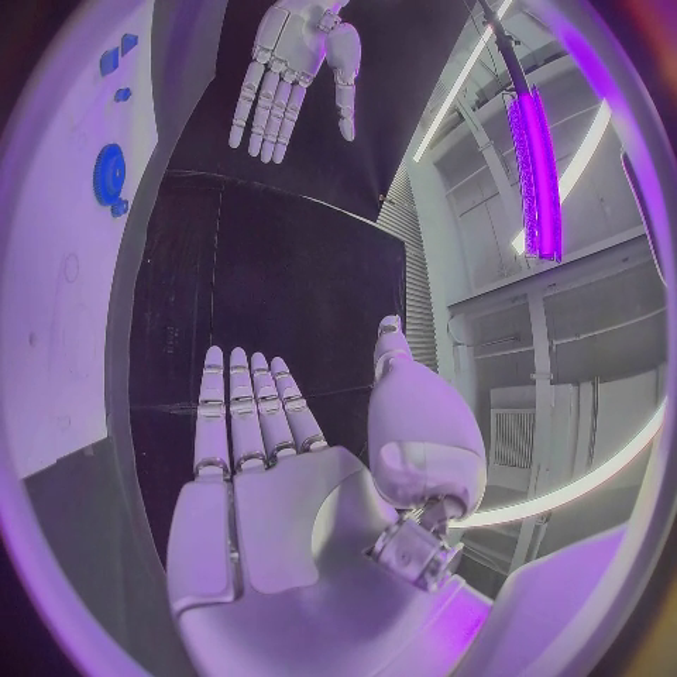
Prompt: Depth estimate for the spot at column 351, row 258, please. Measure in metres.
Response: The spot at column 351, row 258 sits about 1.017 m away.

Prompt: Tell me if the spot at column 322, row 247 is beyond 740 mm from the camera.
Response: Yes

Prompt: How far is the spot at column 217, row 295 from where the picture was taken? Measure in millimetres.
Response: 708 mm or so.

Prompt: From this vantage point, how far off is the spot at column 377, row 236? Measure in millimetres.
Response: 1108 mm.

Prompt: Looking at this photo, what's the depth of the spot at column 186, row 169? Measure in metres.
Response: That's 0.518 m.

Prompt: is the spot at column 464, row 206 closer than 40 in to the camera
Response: No

